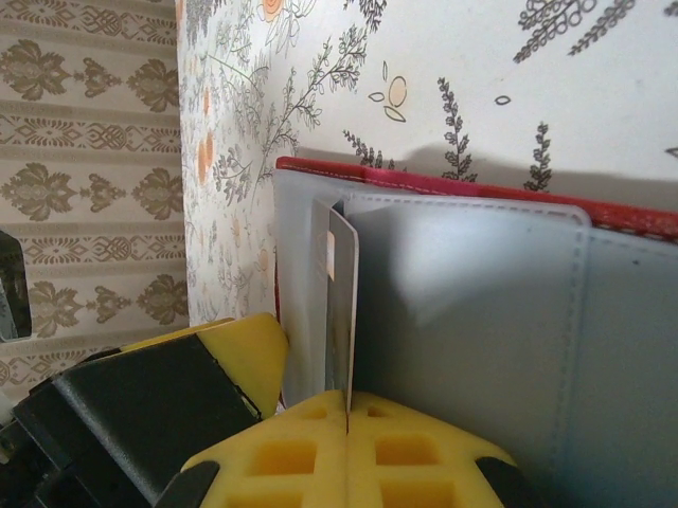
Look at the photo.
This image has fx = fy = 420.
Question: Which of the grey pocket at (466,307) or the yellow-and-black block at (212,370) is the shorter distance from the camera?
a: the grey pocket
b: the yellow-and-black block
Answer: a

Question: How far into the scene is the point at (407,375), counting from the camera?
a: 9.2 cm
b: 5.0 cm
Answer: a

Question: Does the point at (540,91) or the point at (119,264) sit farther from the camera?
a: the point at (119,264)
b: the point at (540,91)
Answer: a

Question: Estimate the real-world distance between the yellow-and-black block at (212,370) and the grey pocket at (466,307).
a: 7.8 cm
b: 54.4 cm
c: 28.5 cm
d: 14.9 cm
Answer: a

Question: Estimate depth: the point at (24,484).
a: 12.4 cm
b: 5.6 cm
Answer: a

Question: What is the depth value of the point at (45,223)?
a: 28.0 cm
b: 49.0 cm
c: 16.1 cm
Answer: b

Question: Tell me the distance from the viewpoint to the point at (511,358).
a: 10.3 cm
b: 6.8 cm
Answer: b

